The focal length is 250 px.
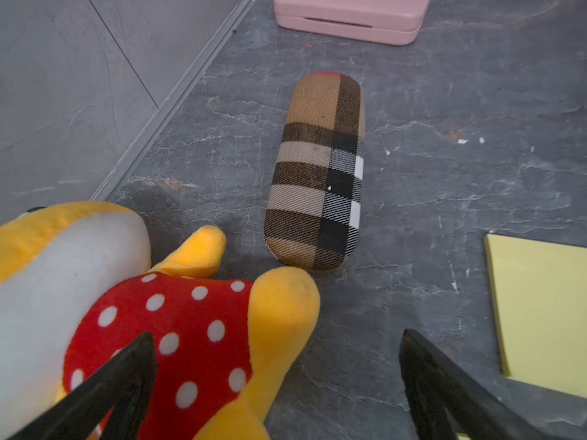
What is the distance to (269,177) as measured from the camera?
20.3 centimetres

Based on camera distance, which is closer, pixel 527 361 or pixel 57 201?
pixel 527 361

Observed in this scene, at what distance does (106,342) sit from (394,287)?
0.155m

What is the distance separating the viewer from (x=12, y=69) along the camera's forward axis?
179mm

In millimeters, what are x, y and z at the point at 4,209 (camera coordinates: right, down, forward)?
(-254, -8, 199)

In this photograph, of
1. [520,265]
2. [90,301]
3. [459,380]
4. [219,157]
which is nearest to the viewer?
[459,380]

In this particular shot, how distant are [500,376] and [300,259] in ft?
0.390

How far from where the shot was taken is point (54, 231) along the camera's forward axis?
10.9cm

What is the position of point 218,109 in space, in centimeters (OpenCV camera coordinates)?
(-7.6, -10.5, 24.2)

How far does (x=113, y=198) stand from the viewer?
207mm

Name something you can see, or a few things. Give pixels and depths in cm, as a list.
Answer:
- plaid case (318, 171): 15.8 cm

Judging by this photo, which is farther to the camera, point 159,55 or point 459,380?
point 159,55

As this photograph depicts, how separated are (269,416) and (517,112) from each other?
11.01 inches

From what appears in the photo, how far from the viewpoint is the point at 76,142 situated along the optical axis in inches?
9.30

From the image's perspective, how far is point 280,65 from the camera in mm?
262

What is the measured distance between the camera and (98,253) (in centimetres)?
11.4

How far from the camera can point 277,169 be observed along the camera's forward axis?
163 millimetres

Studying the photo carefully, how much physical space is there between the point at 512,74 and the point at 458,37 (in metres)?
0.065
